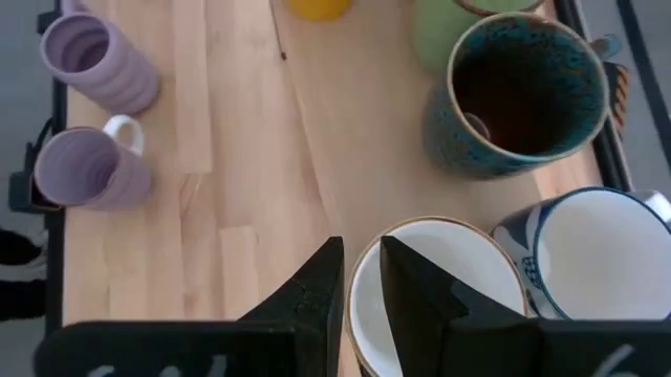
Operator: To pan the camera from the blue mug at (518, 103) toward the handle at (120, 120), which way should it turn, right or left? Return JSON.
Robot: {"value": "left"}
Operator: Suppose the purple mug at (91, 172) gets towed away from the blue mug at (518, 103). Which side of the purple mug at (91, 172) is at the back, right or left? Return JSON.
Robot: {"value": "right"}
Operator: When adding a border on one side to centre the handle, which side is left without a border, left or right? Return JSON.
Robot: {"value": "right"}
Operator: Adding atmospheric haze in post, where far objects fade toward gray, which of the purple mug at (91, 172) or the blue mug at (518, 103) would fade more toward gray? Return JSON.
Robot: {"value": "the purple mug"}
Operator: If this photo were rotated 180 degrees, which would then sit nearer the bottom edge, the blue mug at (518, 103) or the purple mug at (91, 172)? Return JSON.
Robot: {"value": "the blue mug"}
